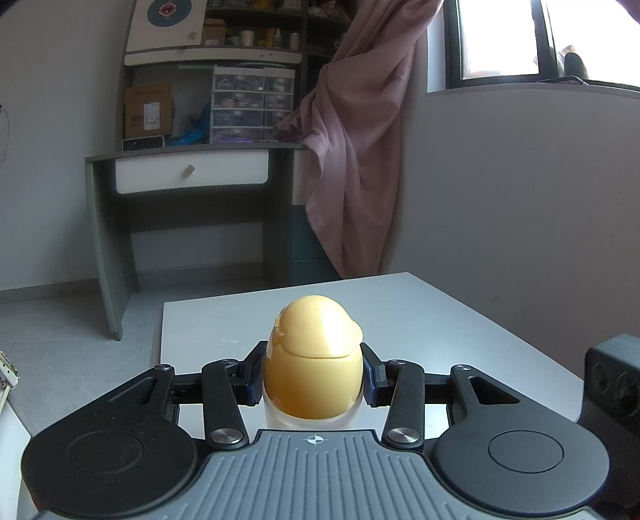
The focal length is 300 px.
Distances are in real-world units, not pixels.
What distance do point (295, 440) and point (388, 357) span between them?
259 mm

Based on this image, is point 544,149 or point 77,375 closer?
point 544,149

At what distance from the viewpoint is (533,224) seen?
2.043 feet

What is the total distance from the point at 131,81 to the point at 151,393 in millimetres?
1606

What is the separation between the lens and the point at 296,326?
0.10 metres

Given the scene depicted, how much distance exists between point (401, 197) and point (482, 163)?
0.40 metres

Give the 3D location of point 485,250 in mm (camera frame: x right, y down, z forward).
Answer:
(495, -89, 791)

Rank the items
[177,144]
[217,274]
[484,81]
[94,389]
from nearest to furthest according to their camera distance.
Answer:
[484,81] → [94,389] → [177,144] → [217,274]

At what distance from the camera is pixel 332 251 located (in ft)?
3.90

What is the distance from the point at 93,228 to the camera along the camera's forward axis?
0.84 m

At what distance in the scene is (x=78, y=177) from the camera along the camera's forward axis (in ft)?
3.71

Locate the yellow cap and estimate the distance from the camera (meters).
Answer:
(318, 329), 0.104 meters

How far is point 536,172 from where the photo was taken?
1.913 ft

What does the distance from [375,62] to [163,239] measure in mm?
1312

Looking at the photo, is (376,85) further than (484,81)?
Yes

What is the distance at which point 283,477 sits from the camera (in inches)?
1.96

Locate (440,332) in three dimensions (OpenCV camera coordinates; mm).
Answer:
(152, 64, 350)

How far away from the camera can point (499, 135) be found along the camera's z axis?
66.3 centimetres

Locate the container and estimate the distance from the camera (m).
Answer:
(313, 360), 0.100 m
